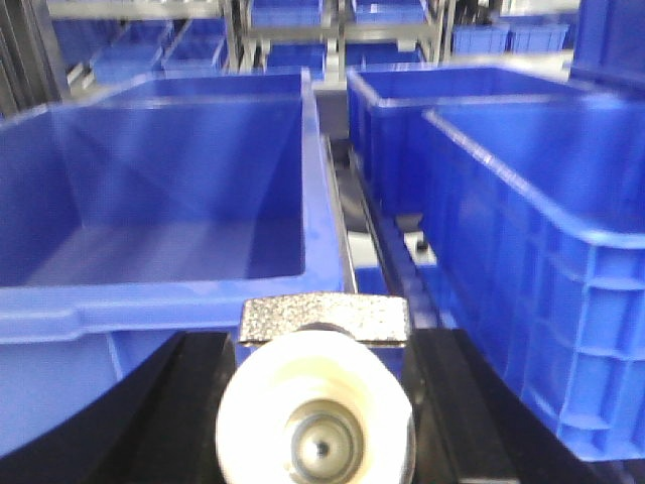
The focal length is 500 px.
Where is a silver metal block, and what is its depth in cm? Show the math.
Location: (325, 318)
Edges: (241, 319), (408, 319)
Apparent size = 408 - 241 = 167 px
Actual size ≈ 3.6 cm
Distance from the camera = focal length · actual size / apparent size = 500 · 3.6 / 167 = 10.8 cm
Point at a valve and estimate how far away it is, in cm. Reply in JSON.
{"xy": [314, 408], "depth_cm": 9.1}
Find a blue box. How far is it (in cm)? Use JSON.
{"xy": [152, 304], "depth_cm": 21.9}
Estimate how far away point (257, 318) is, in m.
0.107
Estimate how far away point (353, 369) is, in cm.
9.4
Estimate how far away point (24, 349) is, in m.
0.232
